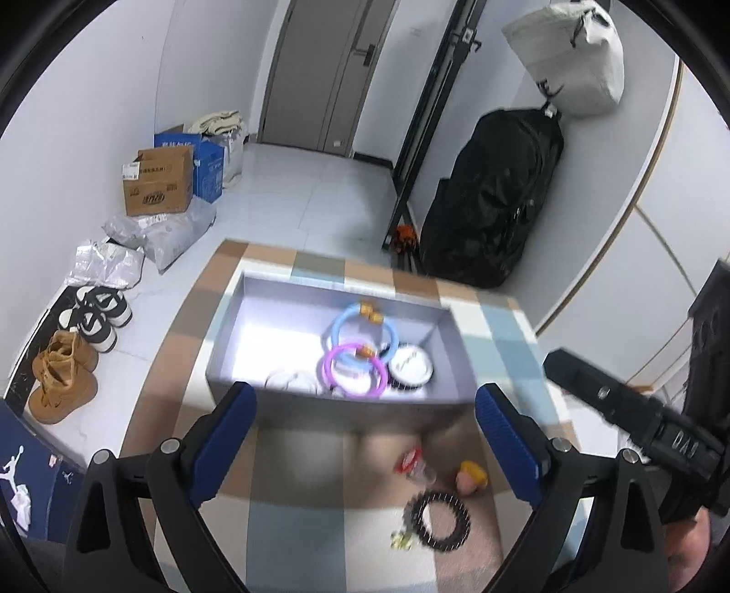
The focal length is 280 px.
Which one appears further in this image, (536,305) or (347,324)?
(536,305)

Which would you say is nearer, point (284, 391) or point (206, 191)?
point (284, 391)

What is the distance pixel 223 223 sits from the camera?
1053 millimetres

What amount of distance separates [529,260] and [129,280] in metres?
1.115

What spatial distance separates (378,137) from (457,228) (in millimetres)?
2014

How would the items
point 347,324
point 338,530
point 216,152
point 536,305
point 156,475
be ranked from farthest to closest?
point 216,152
point 536,305
point 347,324
point 338,530
point 156,475

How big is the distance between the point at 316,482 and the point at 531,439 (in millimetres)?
149

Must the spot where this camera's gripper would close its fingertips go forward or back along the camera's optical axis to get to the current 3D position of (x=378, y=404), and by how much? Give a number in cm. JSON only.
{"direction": "forward", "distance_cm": 3.1}

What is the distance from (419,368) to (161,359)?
22.7cm

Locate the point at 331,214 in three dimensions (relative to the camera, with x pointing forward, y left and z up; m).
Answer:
(1.342, 0.160, 0.481)

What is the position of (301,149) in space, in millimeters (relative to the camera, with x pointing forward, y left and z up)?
(2084, 532, 1383)

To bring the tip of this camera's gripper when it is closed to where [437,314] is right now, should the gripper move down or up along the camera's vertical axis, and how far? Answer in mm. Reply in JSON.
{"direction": "up", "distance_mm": 32}

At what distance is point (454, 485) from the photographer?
7.17 inches

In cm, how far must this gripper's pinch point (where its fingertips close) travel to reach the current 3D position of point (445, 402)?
7.0

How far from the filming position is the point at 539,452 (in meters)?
0.061

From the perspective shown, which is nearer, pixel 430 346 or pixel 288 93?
pixel 430 346

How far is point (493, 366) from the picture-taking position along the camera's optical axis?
289 millimetres

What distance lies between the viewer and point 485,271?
51.8 cm

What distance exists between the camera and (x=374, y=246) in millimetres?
1227

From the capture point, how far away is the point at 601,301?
41.9 cm

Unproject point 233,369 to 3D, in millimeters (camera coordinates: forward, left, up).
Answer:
(206, 105, -47)

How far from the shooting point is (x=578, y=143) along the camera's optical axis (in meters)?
0.346

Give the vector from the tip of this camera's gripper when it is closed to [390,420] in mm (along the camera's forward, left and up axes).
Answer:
(51, -18, -40)

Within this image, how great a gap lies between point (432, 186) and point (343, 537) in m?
1.294

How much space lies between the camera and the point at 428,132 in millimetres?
823

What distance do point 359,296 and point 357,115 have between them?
2.324m

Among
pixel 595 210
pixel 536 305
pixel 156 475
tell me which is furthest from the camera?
pixel 536 305
